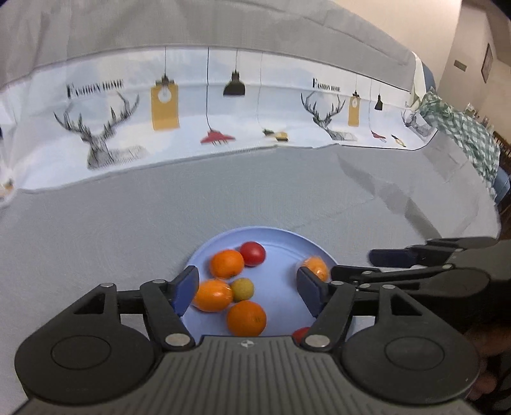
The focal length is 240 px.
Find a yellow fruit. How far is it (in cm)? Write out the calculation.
Pixel: (242, 287)
Edge pixels: (232, 291), (254, 286)
Size in the image = √((254 − 232)² + (291 − 286)²) = 23 px
Real size ≈ 2.4 cm
Distance from the camera = focal length × real size ÷ size in the image = 240 × 2.4 ÷ 23 = 25.0 cm
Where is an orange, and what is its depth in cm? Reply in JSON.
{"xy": [245, 316], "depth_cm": 20.9}
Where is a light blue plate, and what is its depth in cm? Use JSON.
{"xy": [274, 278], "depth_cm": 27.9}
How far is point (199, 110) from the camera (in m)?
0.505
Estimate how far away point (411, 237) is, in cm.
39.0
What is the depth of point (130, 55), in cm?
35.8
